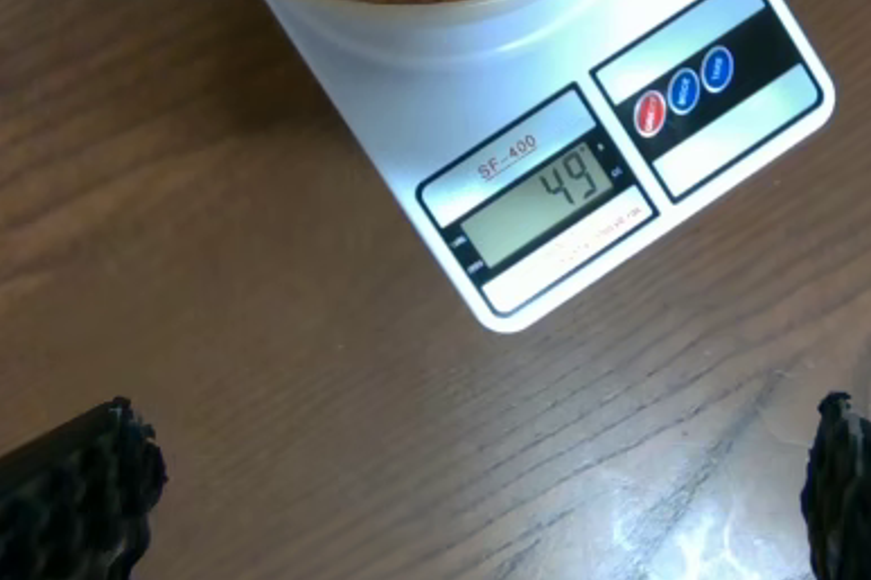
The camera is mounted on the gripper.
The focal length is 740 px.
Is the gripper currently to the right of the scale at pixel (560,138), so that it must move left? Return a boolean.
False
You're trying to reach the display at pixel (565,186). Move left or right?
Looks like right.
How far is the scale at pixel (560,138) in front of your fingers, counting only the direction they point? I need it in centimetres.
Estimated 16.5 centimetres.
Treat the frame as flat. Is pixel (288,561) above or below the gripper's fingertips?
In the frame, pixel (288,561) is below the gripper's fingertips.
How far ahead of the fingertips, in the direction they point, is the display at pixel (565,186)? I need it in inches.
Roughly 6.2 inches.
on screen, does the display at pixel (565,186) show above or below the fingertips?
In the image, the display at pixel (565,186) is above the fingertips.
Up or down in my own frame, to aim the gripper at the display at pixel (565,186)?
The gripper should go down.
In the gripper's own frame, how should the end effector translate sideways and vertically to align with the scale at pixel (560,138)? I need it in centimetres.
It's 2.5 centimetres right and 2.1 centimetres down.
